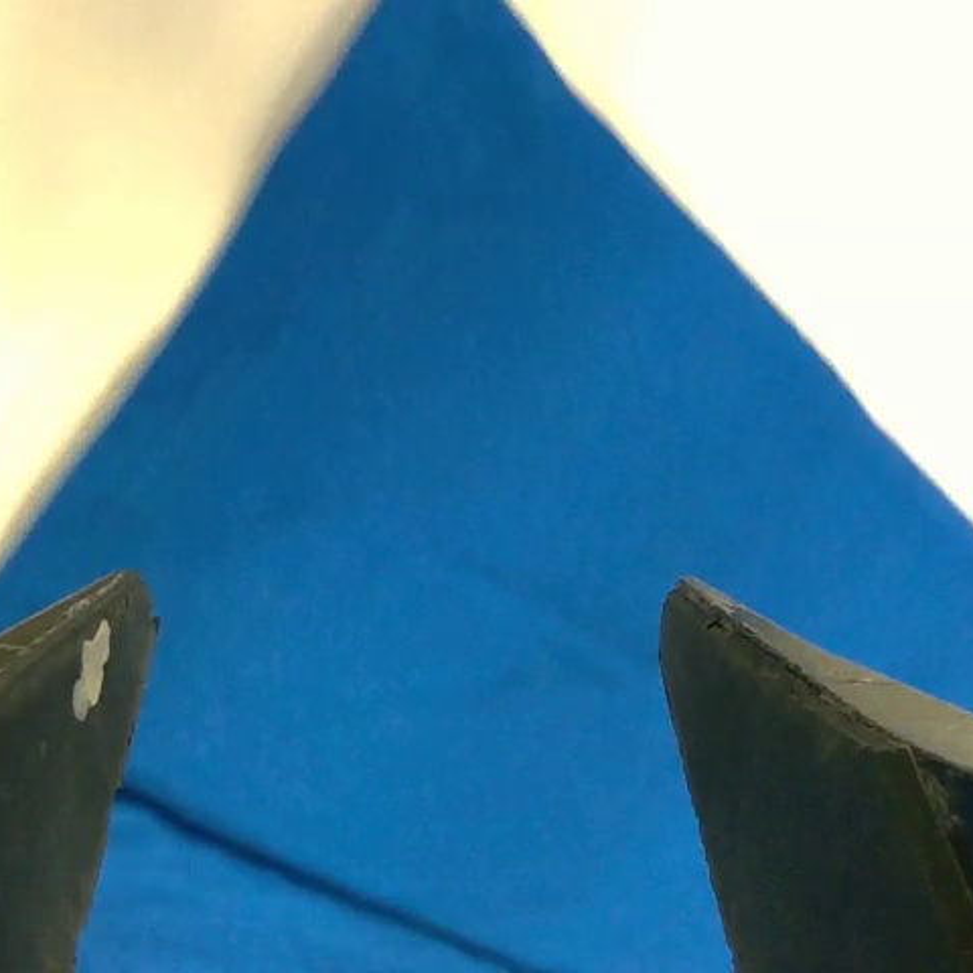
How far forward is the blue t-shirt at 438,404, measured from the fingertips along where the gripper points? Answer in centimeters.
8.8
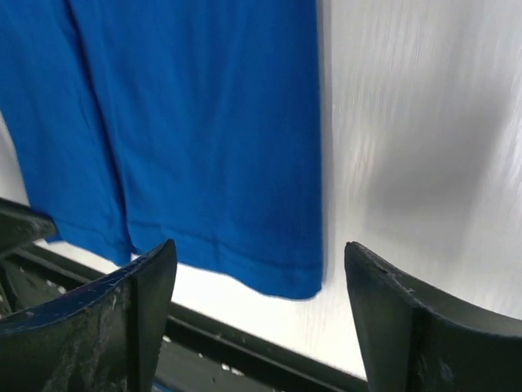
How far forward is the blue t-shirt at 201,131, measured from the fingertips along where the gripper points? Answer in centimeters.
5.9
